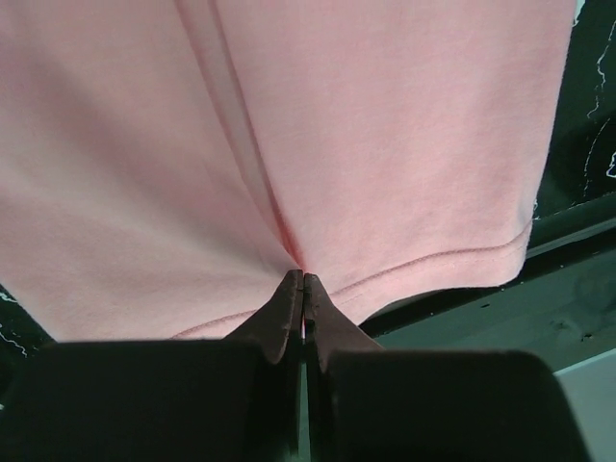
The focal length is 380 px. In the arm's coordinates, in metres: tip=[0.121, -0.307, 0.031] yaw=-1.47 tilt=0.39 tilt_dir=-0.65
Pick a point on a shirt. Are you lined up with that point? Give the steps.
Shirt: at (337, 144)
Spot straight below the gripper: (296, 263)
Gap right in the image ~ 0.016 m
Gap up in the image ~ 0.050 m
Image right, in the arm's axes = (cos(yaw), sin(yaw)) = (cos(-1.47), sin(-1.47)) = (0.101, -0.995)
Image up, in the arm's axes = (-sin(yaw), cos(yaw)) = (0.995, 0.101)
Move = gap right * image right + gap up * image up = 0.016 * (0.101, -0.995) + 0.050 * (0.995, 0.101) = (0.051, -0.011) m
Target = tip + move = (0.121, -0.307) + (0.051, -0.011) = (0.172, -0.318) m
Distance to move = sqrt(0.051**2 + (-0.011)**2) = 0.052 m
Lined up (within 0.02 m)? 0.052 >= 0.02, so no
